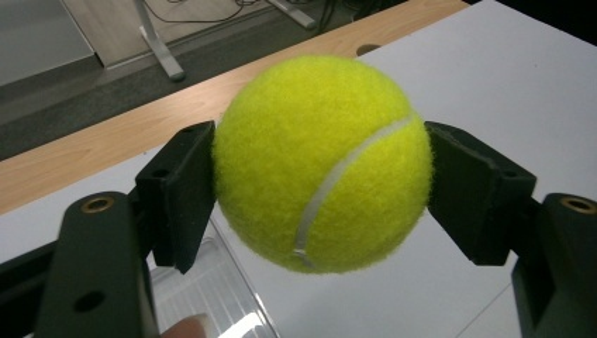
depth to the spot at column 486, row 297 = 23.6 centimetres
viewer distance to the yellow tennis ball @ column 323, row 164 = 6.4 centimetres
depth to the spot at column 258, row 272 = 24.4 centimetres
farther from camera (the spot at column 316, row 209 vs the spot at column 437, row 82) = the spot at column 437, row 82
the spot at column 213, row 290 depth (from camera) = 23.5 centimetres
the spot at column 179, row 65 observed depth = 155.6 centimetres
